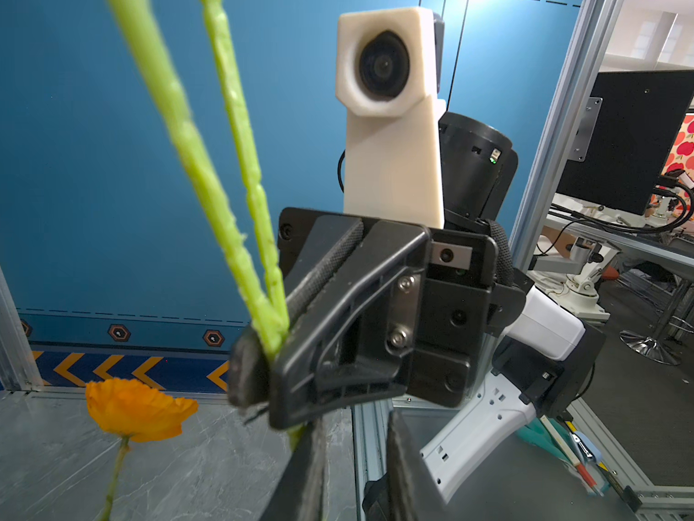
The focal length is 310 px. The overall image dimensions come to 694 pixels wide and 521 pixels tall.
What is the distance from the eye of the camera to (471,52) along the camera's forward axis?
0.475 meters

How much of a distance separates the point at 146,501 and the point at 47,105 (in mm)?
611

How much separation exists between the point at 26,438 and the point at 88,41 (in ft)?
2.102

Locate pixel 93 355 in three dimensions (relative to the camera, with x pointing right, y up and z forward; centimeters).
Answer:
(-55.9, -19.6, 70.1)

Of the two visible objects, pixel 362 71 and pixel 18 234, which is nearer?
pixel 362 71

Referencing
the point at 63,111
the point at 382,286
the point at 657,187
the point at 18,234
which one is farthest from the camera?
the point at 18,234

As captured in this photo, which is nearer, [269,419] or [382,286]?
[269,419]

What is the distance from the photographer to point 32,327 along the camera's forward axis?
26.34 inches

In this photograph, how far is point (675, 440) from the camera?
63.70 inches

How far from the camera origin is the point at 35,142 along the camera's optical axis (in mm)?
522

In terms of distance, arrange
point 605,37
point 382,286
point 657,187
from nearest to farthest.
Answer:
point 382,286 → point 605,37 → point 657,187

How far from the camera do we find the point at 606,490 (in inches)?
22.86

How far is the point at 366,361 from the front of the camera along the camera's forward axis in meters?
0.122

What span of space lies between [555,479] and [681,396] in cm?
219.4

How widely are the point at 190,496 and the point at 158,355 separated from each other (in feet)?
0.977

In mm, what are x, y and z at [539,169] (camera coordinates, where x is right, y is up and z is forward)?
(350, 154, 543)

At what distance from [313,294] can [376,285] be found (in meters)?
0.021

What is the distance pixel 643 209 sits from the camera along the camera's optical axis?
1.847 ft

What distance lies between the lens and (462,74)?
0.488 m

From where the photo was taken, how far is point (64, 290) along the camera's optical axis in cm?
63.5

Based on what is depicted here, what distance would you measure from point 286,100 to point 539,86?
1.379 ft

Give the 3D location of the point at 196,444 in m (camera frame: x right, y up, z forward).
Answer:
(-0.280, -0.321, 0.592)

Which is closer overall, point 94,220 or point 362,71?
point 362,71
